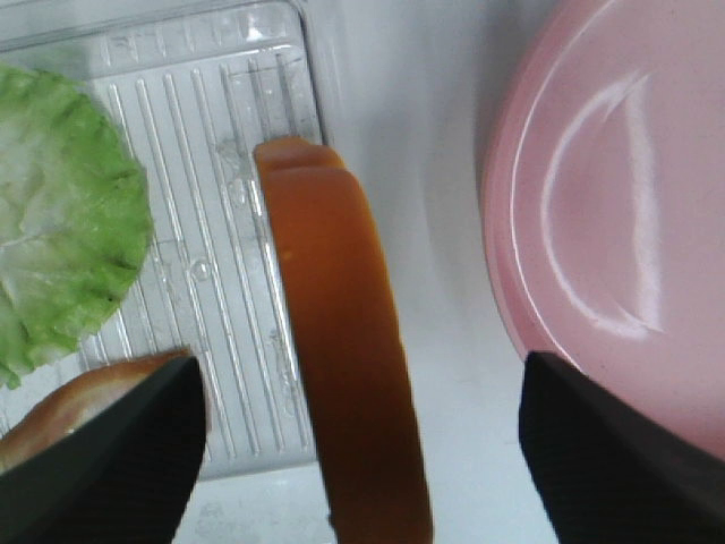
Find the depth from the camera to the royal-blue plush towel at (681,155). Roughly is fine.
I can't see the royal-blue plush towel here.

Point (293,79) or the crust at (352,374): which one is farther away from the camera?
Point (293,79)

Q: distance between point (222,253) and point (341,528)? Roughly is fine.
0.15 m

